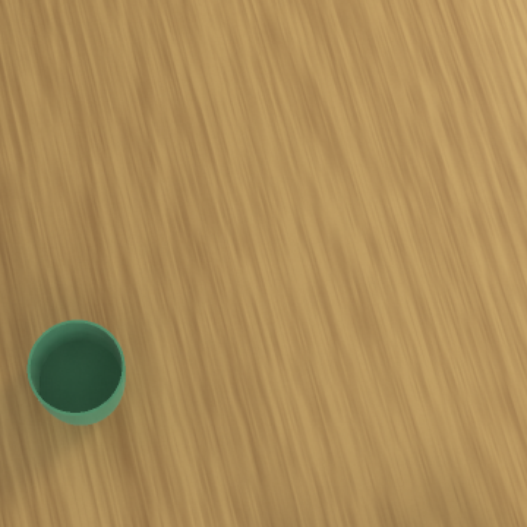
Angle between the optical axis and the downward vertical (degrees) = 17
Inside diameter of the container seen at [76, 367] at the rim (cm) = 5.0
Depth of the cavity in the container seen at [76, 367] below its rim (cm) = 3.6
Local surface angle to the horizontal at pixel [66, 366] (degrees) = 0
